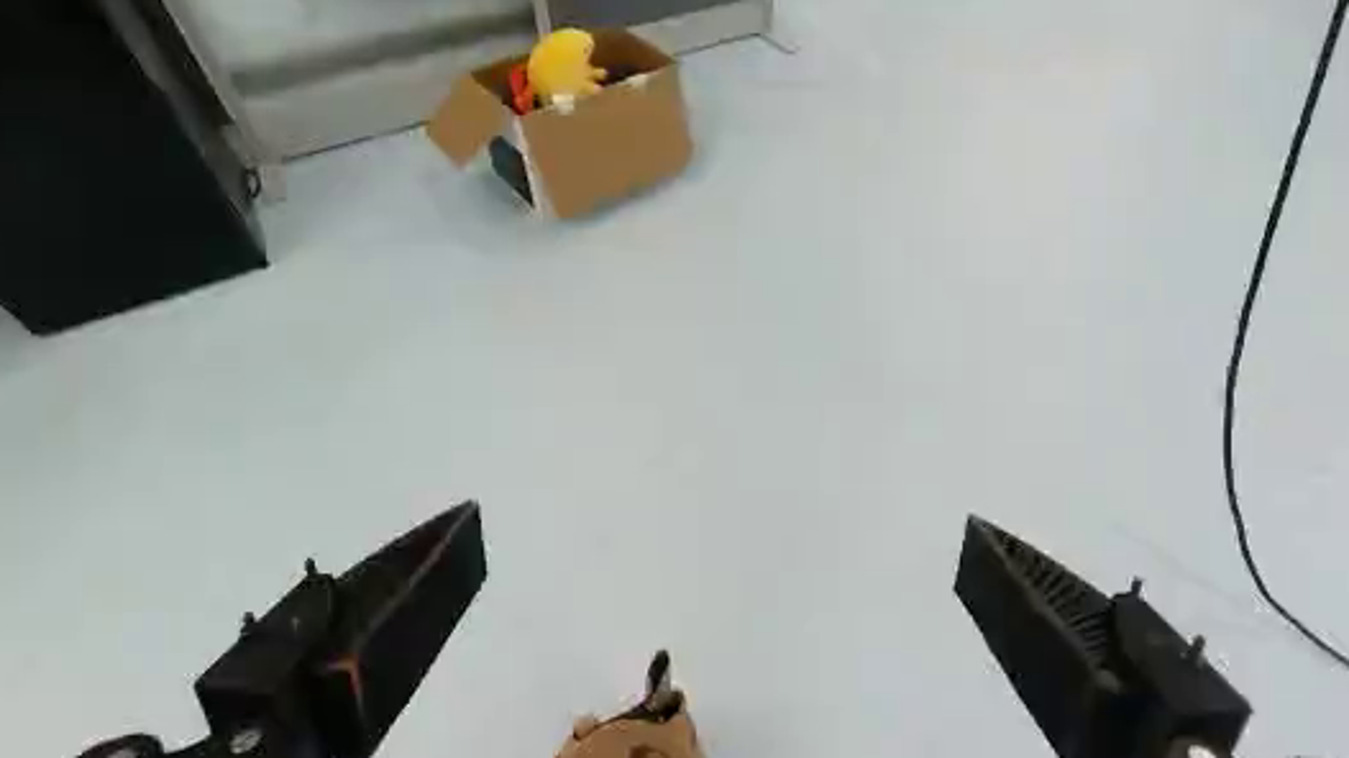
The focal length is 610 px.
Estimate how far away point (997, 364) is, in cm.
134.3
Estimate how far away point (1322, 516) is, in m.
1.09
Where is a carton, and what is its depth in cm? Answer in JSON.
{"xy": [620, 142], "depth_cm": 159.7}
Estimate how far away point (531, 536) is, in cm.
108.1
